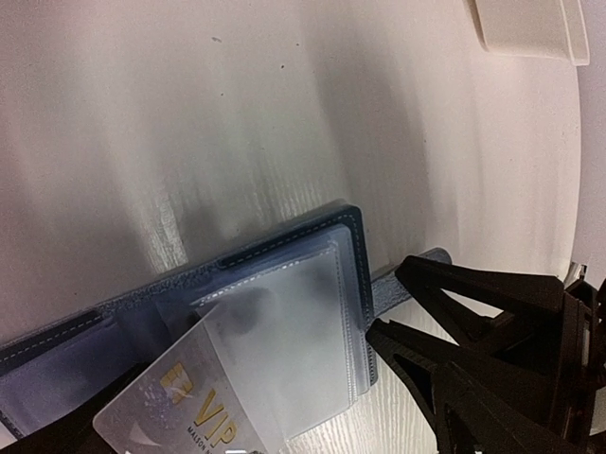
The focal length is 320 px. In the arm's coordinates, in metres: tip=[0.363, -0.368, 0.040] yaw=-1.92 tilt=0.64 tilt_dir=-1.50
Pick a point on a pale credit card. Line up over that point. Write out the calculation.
Pale credit card: pixel (181, 408)
Where the gripper would land: (256, 352)
Offset right in the picture: about -0.034 m
Offset up in the picture: about -0.003 m
Picture right, in the arm's axes = (cos(yaw), sin(yaw)) = (cos(-1.92), sin(-1.92)) = (-0.342, -0.940)
Picture up, in the arm's axes = (-sin(yaw), cos(yaw)) = (0.940, -0.342)
Move = offset right * picture right + offset up * picture up = -0.034 * (-0.342, -0.940) + (-0.003) * (0.940, -0.342) = (0.009, 0.033) m
Target = tip + move = (0.363, -0.368) + (0.009, 0.033) = (0.372, -0.335) m
Distance to move = sqrt(0.009^2 + 0.033^2) = 0.034 m
Already lined up (within 0.02 m)? 0.034 >= 0.02, so no
